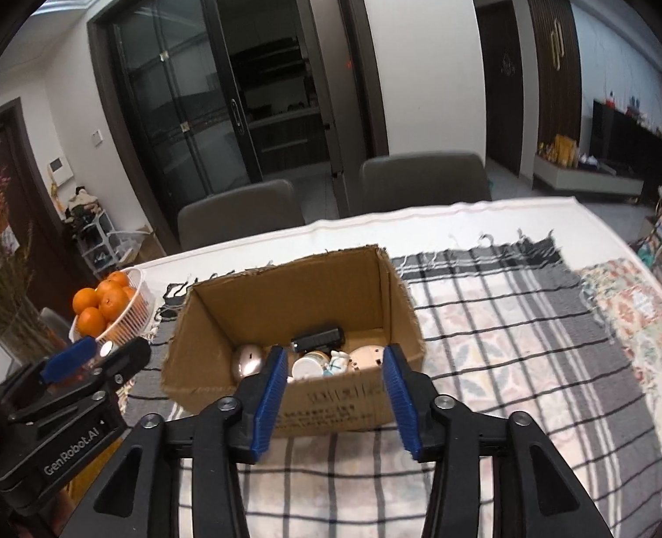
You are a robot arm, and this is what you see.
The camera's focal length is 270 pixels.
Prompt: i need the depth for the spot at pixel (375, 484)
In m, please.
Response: 0.220

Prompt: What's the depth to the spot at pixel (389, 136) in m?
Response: 1.266

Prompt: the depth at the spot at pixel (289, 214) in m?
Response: 0.667

